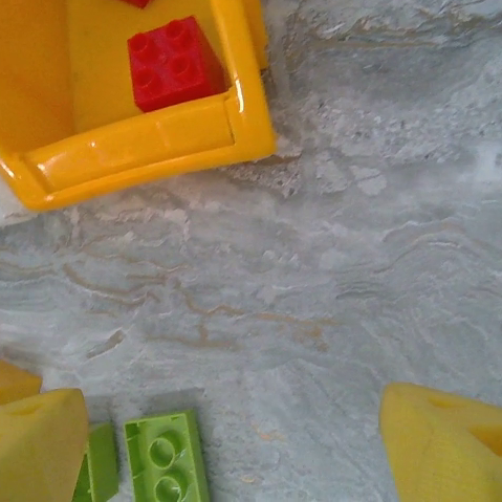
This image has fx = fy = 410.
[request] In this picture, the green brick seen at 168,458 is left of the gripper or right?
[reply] Left.
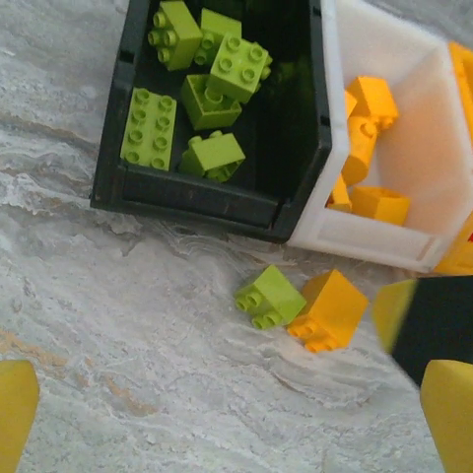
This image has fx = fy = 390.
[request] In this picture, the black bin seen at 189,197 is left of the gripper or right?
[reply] Left.
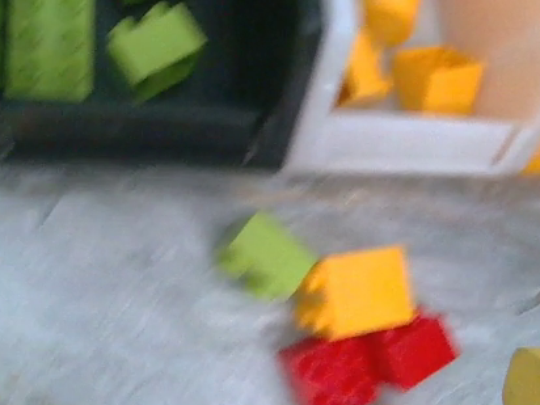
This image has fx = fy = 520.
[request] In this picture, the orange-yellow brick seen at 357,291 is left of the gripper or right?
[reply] Right.
